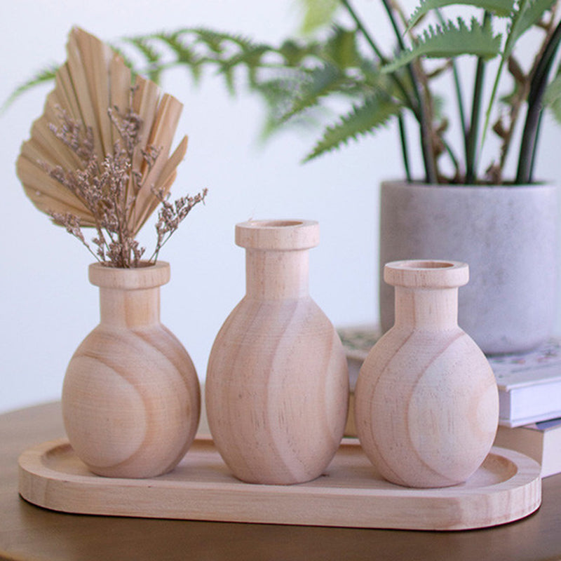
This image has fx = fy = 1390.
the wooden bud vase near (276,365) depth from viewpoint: 0.73 m.
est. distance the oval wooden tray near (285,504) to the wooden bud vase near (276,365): 0.07 m.
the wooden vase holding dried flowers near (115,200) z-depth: 0.75 m.
